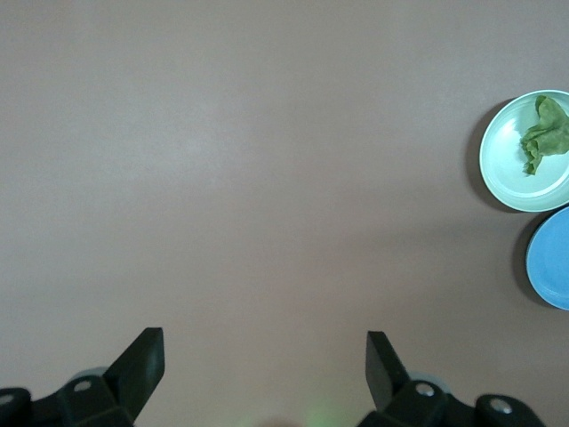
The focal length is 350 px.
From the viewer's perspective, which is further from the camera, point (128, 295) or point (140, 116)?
point (128, 295)

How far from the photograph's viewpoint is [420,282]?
630mm

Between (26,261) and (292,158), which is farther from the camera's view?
(26,261)

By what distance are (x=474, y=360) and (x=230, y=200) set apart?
550 mm

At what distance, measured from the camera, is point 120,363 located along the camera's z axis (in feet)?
0.397

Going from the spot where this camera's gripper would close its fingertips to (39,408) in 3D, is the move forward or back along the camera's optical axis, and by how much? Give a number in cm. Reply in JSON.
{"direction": "back", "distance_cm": 6.1}

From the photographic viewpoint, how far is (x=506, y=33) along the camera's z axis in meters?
0.558

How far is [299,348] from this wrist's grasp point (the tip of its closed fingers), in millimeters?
529

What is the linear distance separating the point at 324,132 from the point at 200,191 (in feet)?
0.795

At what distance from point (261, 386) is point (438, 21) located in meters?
0.726

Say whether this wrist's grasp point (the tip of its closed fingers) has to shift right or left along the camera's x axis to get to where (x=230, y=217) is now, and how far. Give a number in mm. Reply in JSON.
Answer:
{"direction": "left", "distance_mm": 91}

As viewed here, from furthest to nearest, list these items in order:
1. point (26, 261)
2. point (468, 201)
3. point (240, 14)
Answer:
point (26, 261), point (468, 201), point (240, 14)

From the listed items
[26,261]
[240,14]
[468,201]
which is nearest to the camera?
[240,14]

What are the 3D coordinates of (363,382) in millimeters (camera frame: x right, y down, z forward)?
(147, 322, 666)

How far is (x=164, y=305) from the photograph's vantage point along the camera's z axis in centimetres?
65.2

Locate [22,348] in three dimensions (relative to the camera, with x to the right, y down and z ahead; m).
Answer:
(-0.522, 0.258, 0.674)

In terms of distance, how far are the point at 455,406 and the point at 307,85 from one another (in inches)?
21.71

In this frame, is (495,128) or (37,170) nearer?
(495,128)

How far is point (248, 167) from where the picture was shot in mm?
605

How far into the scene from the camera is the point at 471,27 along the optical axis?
55.8 cm

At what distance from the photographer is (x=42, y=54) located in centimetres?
58.3

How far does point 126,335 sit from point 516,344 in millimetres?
744

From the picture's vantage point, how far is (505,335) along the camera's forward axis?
0.642m

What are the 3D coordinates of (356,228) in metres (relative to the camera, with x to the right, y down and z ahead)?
(0.123, 0.019, 0.617)

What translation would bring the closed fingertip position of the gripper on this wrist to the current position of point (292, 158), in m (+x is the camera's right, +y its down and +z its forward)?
(0.020, -0.164, 0.436)

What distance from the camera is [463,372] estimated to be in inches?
25.84

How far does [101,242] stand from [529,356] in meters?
0.831
